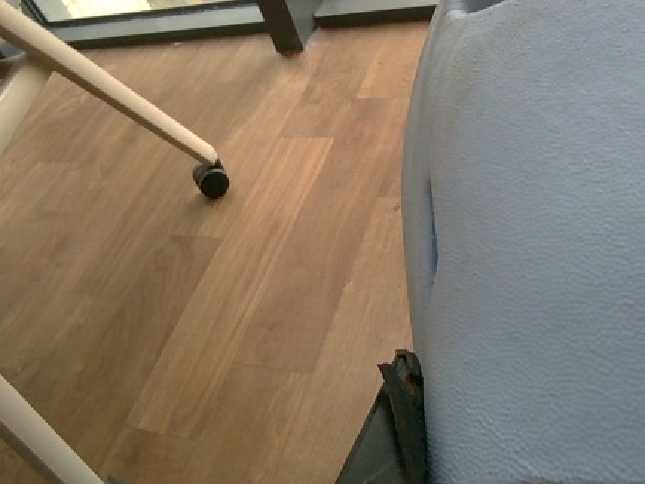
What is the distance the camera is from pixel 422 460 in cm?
6.6

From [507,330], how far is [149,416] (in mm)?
740

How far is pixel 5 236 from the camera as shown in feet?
3.636

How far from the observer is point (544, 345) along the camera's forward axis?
61 millimetres

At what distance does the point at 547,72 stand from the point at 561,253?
0.082 ft

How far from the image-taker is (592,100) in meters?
0.067

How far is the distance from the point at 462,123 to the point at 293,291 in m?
0.715

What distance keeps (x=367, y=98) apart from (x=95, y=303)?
552 millimetres

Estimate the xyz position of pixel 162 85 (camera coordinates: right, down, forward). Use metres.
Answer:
(-0.346, -0.342, 1.328)

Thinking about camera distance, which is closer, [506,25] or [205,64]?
[506,25]

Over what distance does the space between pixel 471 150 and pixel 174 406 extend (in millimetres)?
719

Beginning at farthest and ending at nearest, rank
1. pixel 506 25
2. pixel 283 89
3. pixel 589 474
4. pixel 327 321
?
pixel 283 89 > pixel 327 321 > pixel 506 25 > pixel 589 474

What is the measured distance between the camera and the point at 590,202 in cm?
6.2

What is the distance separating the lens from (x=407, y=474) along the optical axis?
0.210 ft

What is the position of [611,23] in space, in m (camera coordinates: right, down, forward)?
(0.036, -0.027, 0.070)

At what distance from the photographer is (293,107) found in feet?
3.580

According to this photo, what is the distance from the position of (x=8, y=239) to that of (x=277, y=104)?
535 mm

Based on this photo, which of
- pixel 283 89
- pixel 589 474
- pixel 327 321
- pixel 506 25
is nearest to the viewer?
pixel 589 474

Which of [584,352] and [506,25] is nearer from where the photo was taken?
[584,352]

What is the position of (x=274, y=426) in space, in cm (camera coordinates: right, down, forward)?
(-5.3, 20.7, 67.0)

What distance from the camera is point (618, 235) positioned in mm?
59

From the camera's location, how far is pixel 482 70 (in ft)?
0.270

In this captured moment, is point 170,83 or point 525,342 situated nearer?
point 525,342
